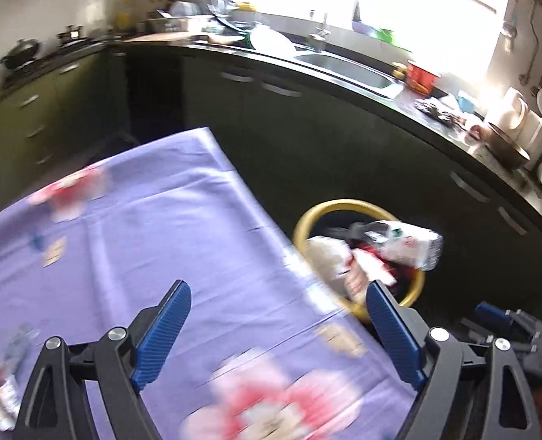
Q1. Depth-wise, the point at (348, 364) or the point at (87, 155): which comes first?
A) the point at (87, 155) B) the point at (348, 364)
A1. B) the point at (348, 364)

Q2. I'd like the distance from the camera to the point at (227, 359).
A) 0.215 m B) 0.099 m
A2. A) 0.215 m

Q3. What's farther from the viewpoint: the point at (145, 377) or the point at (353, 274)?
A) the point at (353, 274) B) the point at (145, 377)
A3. A) the point at (353, 274)

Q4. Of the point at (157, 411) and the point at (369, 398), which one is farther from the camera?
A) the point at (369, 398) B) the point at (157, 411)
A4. A) the point at (369, 398)

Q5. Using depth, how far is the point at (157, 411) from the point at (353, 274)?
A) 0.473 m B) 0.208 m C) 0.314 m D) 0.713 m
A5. C) 0.314 m

